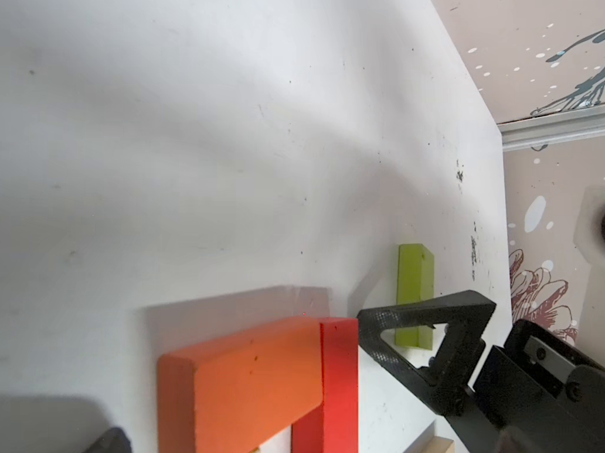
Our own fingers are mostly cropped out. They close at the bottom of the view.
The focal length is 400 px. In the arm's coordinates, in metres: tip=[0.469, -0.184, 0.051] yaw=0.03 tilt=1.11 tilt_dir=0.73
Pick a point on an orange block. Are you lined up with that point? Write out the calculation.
Orange block: pixel (238, 384)
Where the gripper would land if lowered vertically: (233, 425)
Gap right in the image ≈ 0.002 m
Gap up in the image ≈ 0.010 m
Image right, in the arm's axes = (cos(yaw), sin(yaw)) = (cos(0.03), sin(0.03)) = (1.000, 0.030)
Image up, in the arm's axes = (-sin(yaw), cos(yaw)) = (-0.030, 1.000)
Move = gap right * image right + gap up * image up = 0.002 * (1.000, 0.030) + 0.010 * (-0.030, 1.000) = (0.002, 0.010) m
Goal = tip + move = (0.469, -0.184) + (0.002, 0.010) = (0.471, -0.174) m
Length of the move = sqrt(0.002^2 + 0.010^2) = 0.010 m
Lined up (within 0.02 m)? 0.010 < 0.02, so yes
